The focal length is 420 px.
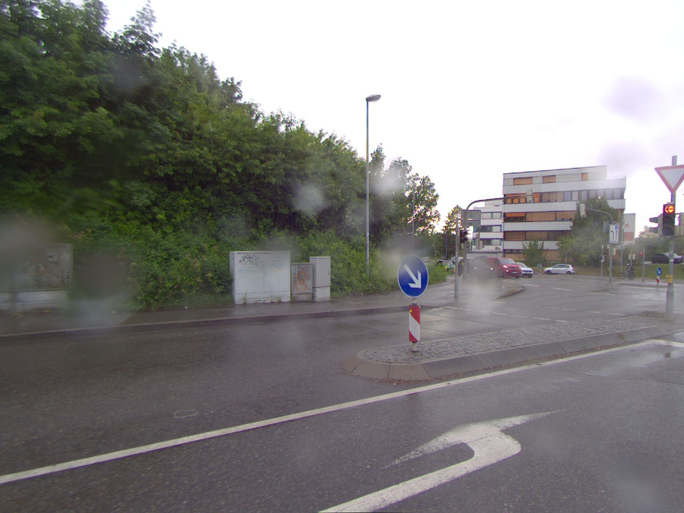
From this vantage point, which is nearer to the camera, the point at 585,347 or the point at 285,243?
the point at 585,347

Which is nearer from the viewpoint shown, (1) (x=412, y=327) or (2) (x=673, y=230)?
(1) (x=412, y=327)

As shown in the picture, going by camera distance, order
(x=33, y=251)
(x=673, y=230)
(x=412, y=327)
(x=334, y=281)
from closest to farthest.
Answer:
(x=412, y=327)
(x=33, y=251)
(x=334, y=281)
(x=673, y=230)

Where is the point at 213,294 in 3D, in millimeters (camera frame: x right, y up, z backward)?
(-3740, -1075, -12528)

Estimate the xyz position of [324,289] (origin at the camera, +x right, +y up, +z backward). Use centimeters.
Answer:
(-60, -108, -1452)

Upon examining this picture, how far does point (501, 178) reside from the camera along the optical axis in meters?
74.7

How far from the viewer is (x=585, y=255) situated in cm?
5759

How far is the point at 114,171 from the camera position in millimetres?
13973

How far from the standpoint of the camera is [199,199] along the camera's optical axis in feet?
50.3

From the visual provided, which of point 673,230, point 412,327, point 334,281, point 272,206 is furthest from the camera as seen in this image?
point 673,230

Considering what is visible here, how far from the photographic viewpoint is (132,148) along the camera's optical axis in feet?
44.8

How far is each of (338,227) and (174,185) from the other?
9431 mm

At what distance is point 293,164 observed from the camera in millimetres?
16130

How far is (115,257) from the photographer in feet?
38.4

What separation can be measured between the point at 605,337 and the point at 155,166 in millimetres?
13189

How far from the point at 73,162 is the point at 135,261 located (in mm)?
3727

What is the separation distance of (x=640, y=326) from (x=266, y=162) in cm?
1252

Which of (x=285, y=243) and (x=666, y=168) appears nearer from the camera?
(x=666, y=168)

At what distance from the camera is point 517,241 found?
73.5m

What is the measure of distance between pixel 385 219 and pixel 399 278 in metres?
19.8

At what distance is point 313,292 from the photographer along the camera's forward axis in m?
14.1

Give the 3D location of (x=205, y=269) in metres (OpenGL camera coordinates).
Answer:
(-3.95, -0.38, -12.45)

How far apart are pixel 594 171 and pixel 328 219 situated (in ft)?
206
